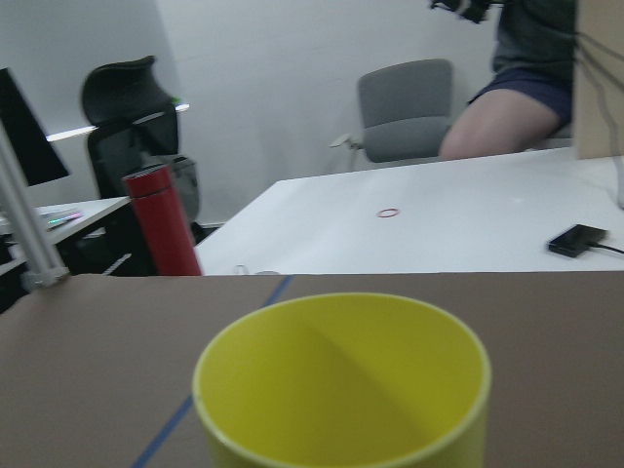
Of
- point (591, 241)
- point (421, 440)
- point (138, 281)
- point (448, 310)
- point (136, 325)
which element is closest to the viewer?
point (421, 440)

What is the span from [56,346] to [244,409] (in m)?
0.473

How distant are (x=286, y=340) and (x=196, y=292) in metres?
0.428

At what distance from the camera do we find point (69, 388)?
430 millimetres

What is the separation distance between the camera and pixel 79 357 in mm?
479

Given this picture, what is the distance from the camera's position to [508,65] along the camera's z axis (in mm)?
993

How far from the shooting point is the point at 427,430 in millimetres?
132

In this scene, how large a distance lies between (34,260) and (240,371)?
69.2 cm

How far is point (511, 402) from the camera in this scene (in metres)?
0.295

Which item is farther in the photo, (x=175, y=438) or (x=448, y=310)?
(x=448, y=310)

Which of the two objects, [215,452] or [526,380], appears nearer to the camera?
[215,452]

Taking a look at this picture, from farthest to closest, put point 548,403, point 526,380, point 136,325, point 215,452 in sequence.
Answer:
point 136,325, point 526,380, point 548,403, point 215,452

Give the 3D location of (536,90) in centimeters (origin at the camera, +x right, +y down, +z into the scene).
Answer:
(47.2, -30.6, 95.0)

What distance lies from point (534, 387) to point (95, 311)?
0.502 meters

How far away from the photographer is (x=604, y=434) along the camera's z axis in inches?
10.21

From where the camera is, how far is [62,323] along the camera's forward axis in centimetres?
56.3

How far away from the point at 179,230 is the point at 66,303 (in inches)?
7.22

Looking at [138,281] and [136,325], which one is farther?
[138,281]

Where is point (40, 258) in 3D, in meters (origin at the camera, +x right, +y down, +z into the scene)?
(-0.418, 0.035, 0.695)

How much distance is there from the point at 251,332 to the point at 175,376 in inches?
12.08

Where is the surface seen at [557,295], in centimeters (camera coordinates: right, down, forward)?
(20.6, 5.1, 38.1)

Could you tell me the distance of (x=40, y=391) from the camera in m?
0.438

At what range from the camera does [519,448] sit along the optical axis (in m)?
0.265
